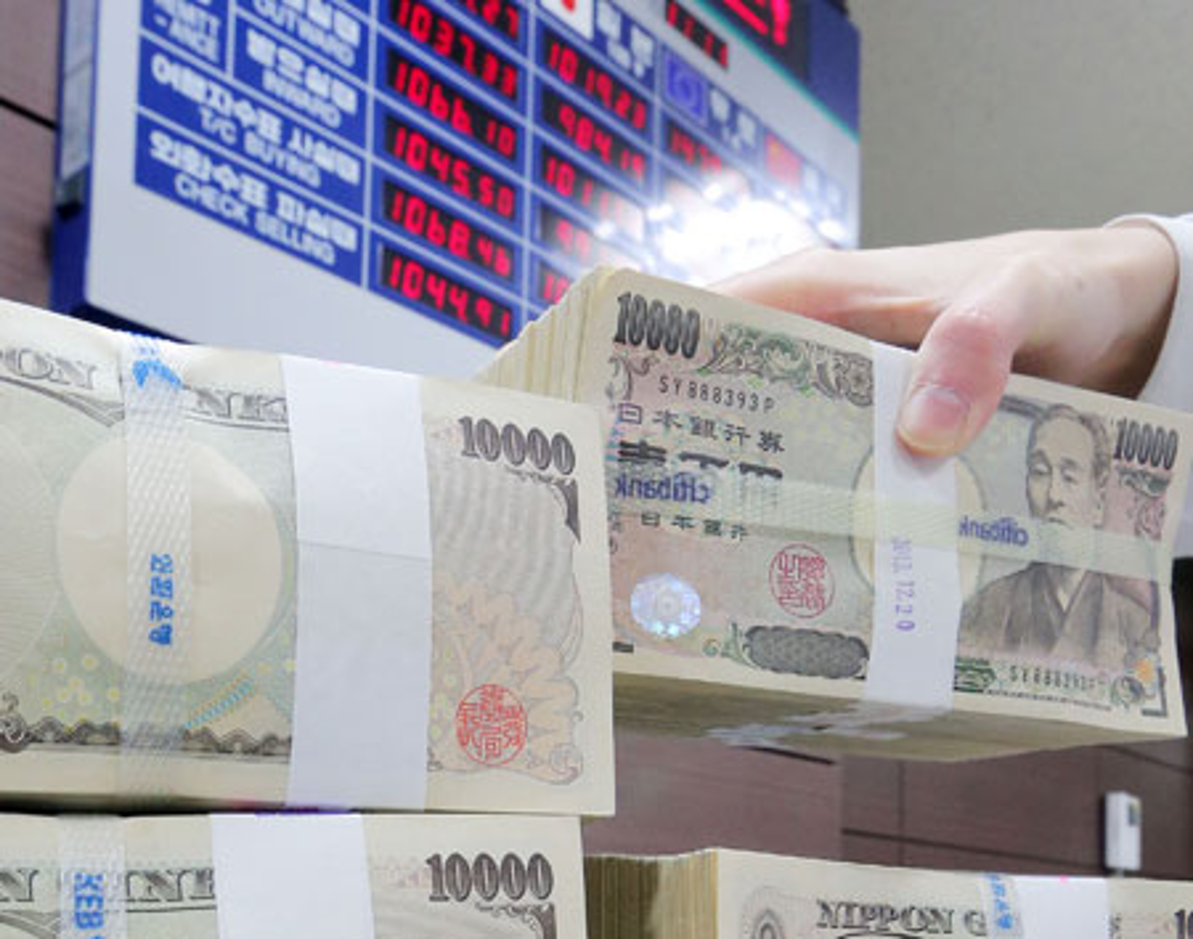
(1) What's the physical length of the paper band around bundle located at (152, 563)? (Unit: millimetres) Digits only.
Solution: 76
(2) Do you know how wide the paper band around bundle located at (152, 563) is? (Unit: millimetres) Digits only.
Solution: 10
